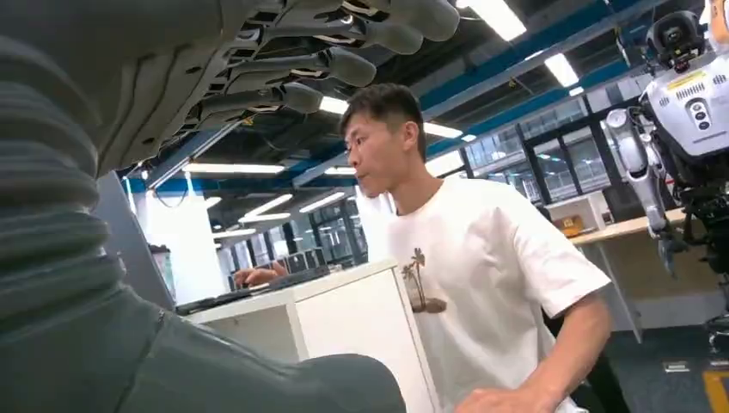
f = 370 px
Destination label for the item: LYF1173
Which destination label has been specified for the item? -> The specified destination label is LYF1173.
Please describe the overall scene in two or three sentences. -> The photo shows an indoor workspace with exposed ceiling beams, long ceiling lights and large windows. A man with short dark hair, wearing a white T-shirt with a palm tree design, is beside a white piece of furniture and looks towards the left. Grey robotic parts fill the left foreground, and a white and black robot is visible on the right.
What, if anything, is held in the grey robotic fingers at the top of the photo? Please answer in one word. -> Nothing
What distance is the spot at pixel (466, 329) from the camera at (cm)? A rough figure will do. -> 75cm
I'm wondering how far the person located at (481, 257) is from the spot at pixel (413, 145). [cm] A rough figure will do. -> 28cm
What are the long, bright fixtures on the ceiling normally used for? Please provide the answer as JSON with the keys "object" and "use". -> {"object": "ceiling lights", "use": "illuminating the room"}
